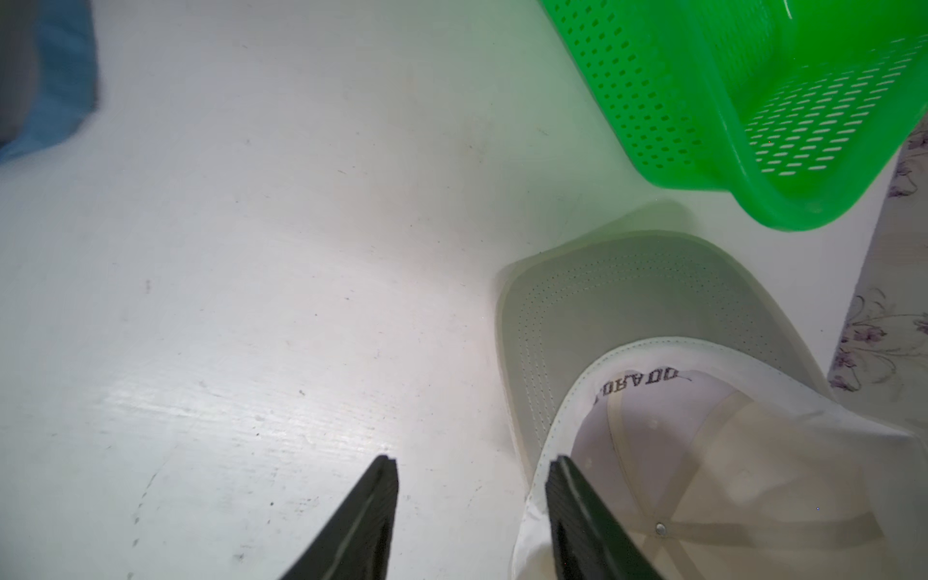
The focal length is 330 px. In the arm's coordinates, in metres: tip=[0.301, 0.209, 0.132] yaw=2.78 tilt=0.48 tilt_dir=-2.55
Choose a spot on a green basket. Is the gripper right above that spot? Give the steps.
Green basket: at (765, 99)
Spot straight below the gripper: (415, 355)
Offset right in the picture ≈ 0.283 m
Offset up in the picture ≈ 0.181 m
Picture right, in the arm's axes = (cos(yaw), sin(yaw)) = (cos(2.78), sin(2.78)) = (-0.935, 0.354)
Picture up, in the arm's axes = (-sin(yaw), cos(yaw)) = (-0.354, -0.935)
Move = offset right * picture right + offset up * picture up = 0.283 * (-0.935, 0.354) + 0.181 * (-0.354, -0.935) = (-0.329, -0.069) m
New position = tip + move = (0.301, 0.209) + (-0.329, -0.069) = (-0.028, 0.140) m
Distance to move = sqrt((-0.329)^2 + (-0.069)^2) = 0.336 m
Lined up (within 0.02 m)? 0.336 >= 0.02, so no
